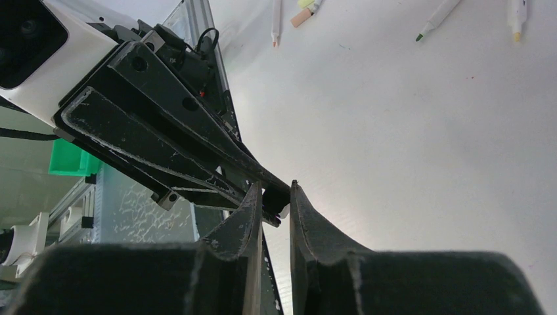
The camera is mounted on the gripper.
Query: Fingertips to the white pen seen at (515, 23): how far?
[1] 14.1cm
[2] 47.5cm
[3] 25.9cm
Result: 3
